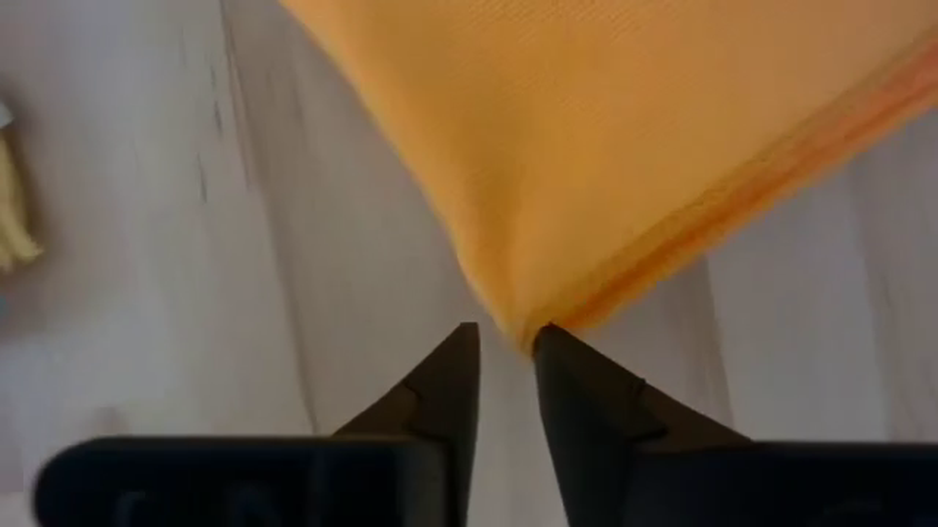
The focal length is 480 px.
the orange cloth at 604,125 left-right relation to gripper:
right
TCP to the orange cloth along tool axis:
5.4 centimeters
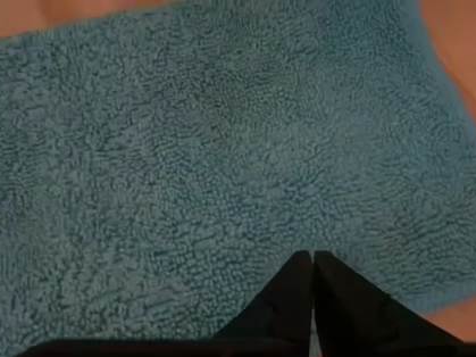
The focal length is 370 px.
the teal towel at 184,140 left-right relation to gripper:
left
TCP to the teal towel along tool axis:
4.4 centimeters
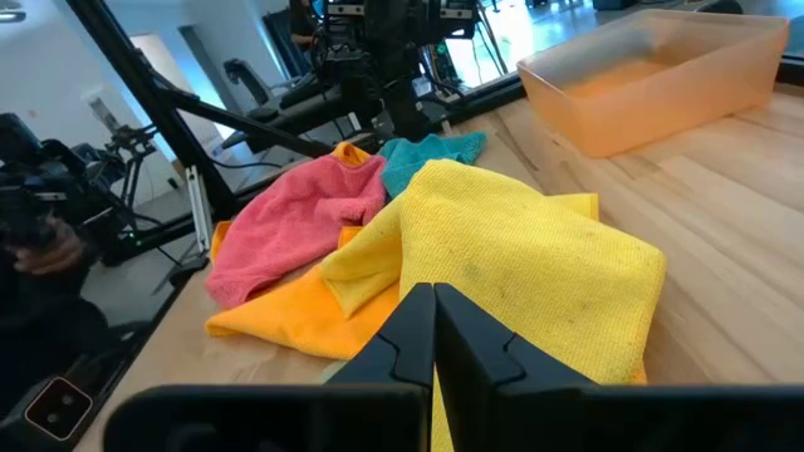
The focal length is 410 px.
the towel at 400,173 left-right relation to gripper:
left
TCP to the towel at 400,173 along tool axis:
34.0 centimeters
